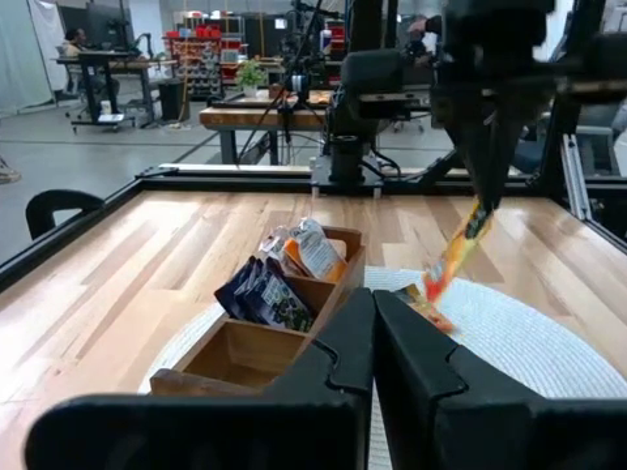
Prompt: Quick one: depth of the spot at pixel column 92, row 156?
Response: Somewhere near 3.842 metres.

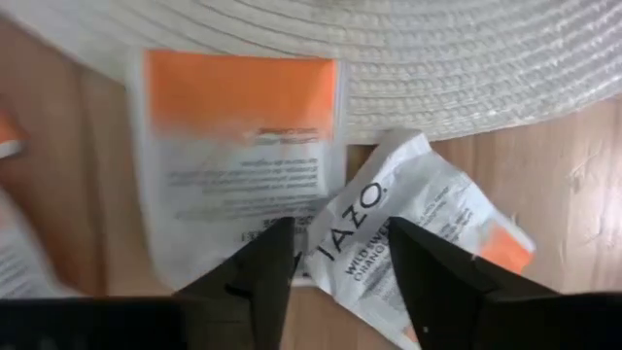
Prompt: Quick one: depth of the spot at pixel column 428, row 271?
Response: Somewhere near 0.079 metres.

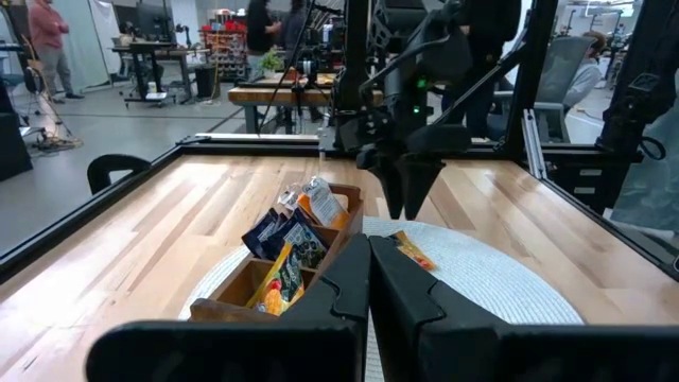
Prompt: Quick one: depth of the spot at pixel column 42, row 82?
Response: Somewhere near 3.436 metres.

